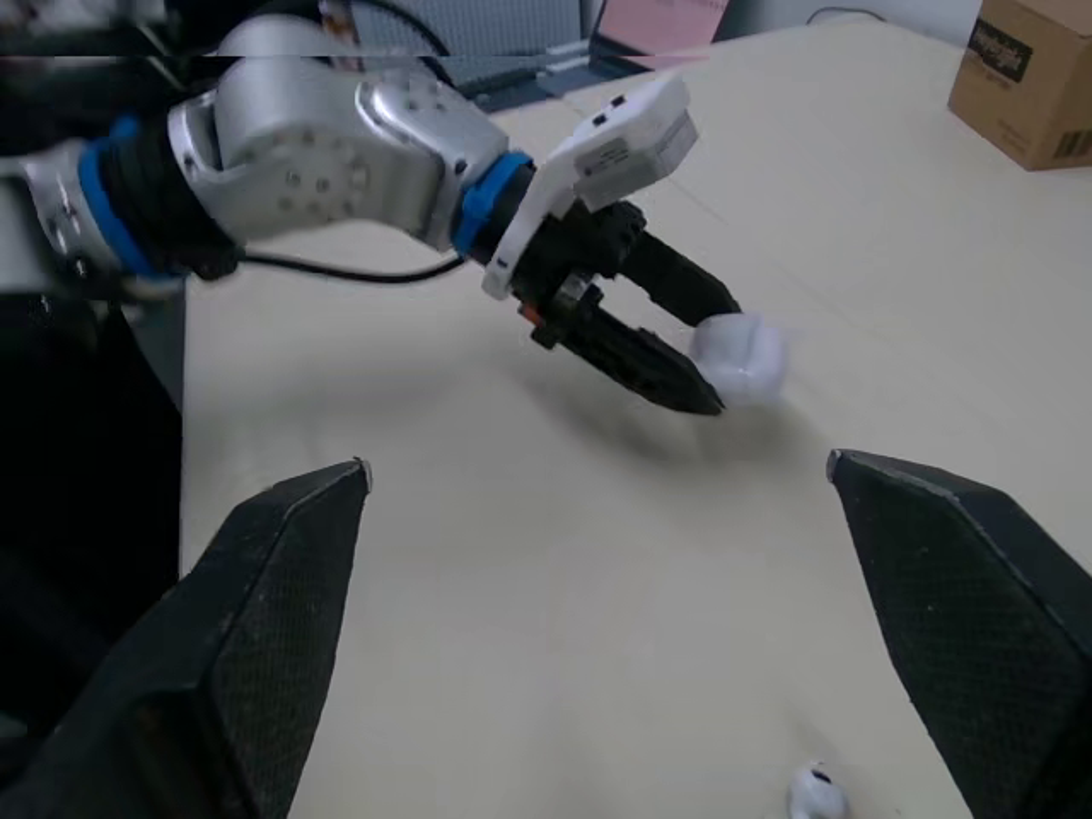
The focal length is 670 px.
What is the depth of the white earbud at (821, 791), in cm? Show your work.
True size ≈ 1.6 cm
Endpoints: (789, 791), (843, 791)
Apparent size = 843 - 789 = 54 px
Distance from the camera = focal length × true size / apparent size = 670 × 1.6 / 54 = 19.9 cm
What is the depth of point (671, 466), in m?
0.319
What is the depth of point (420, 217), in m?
0.284
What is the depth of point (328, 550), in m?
0.084
